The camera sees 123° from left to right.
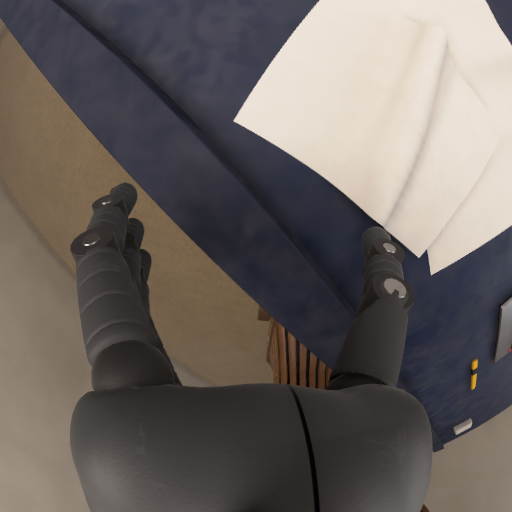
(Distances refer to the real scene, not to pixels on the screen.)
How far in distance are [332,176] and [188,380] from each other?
1812 mm

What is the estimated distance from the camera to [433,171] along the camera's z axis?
0.150m

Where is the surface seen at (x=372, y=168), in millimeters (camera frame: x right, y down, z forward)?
(81, -61, 144)

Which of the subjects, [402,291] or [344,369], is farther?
[402,291]

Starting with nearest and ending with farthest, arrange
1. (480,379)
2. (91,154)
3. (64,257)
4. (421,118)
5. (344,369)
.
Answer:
(344,369), (421,118), (480,379), (91,154), (64,257)

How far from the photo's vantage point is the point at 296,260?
18.1cm

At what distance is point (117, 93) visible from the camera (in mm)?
124

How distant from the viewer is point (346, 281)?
0.712ft

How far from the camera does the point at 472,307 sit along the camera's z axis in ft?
0.729

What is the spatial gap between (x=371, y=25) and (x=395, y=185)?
0.426 ft

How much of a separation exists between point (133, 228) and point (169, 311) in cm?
131.6

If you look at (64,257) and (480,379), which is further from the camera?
(64,257)

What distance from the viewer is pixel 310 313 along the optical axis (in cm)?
20.8

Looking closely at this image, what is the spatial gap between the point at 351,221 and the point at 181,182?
0.452 ft

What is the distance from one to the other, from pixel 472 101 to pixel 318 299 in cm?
23.3

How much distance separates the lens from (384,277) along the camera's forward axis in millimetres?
94

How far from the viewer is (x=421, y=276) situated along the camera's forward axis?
0.206 metres

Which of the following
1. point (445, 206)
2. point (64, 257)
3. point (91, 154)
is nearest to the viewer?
point (445, 206)

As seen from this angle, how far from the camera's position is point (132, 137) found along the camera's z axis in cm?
14.2

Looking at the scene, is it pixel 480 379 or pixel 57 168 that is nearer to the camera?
pixel 480 379

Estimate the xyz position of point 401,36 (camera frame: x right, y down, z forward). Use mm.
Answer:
(110, -166, 99)

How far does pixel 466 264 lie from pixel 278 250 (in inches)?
8.67

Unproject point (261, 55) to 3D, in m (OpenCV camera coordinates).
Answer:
(0.004, -0.144, 0.128)
